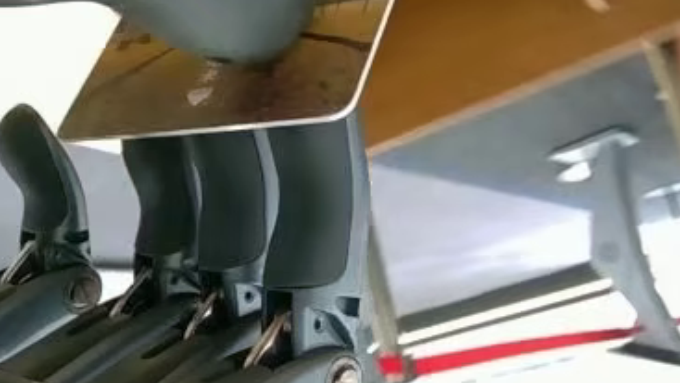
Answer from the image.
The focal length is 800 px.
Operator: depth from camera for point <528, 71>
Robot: Roughly 0.212 metres.
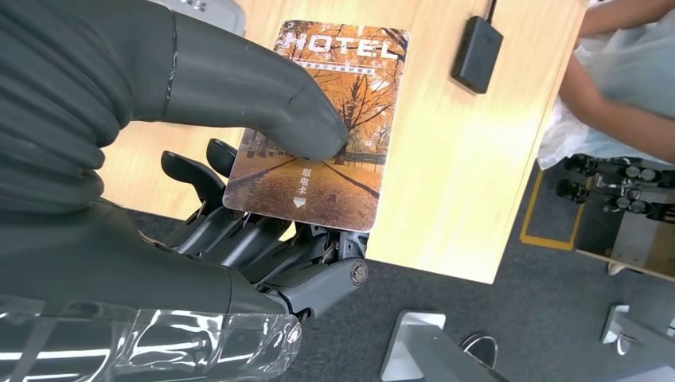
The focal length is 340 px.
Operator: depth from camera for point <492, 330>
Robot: Roughly 1.811 metres.
